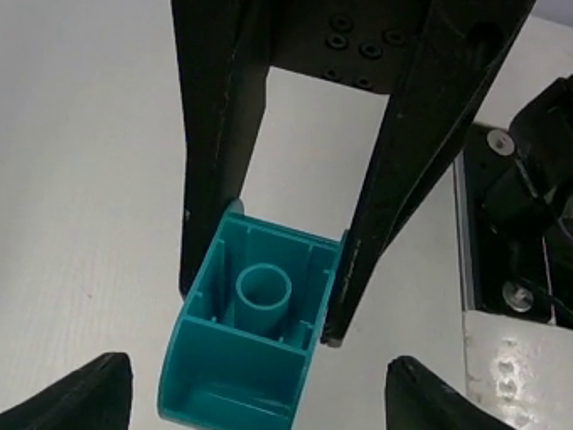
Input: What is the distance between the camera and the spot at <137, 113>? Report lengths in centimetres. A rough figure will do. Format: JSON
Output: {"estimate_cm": 54}
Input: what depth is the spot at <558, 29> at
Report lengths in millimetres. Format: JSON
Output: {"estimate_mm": 774}
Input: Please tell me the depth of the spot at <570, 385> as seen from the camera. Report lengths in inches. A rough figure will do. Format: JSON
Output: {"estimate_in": 21}
